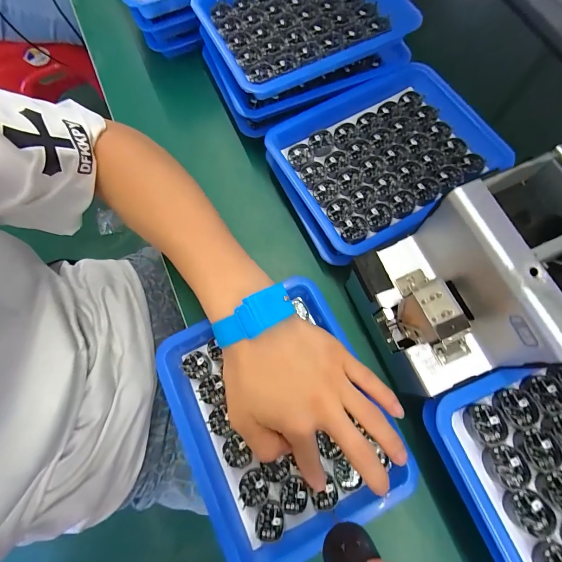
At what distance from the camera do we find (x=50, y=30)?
794 mm

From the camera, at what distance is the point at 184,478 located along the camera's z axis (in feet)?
1.336

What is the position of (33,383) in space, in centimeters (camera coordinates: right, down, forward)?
(-22.7, 9.4, 28.8)

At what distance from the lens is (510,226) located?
0.621 ft

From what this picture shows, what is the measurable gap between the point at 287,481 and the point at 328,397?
0.344 feet

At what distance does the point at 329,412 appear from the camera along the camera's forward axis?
0.223 meters

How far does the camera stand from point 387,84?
355mm

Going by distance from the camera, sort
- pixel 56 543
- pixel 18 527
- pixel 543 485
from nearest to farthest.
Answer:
pixel 543 485, pixel 18 527, pixel 56 543

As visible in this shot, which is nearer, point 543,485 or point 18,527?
point 543,485

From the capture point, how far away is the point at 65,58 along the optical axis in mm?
825

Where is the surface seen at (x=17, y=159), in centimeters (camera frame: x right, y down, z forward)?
(-18.9, -8.7, 22.8)

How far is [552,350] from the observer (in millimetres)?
169

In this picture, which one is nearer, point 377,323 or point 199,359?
point 377,323

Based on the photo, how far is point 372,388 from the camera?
0.239 metres

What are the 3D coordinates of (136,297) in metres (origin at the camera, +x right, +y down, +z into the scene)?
(-0.209, 0.025, 0.451)

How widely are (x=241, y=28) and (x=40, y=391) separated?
17.08 inches

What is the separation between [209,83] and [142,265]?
11.48 inches

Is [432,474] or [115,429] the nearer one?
[432,474]

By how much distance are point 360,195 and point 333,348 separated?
0.549ft

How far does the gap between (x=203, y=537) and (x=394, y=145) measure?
1168 mm

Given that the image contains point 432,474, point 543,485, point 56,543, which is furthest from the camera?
point 56,543

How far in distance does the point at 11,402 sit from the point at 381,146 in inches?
16.89

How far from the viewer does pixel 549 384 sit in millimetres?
224
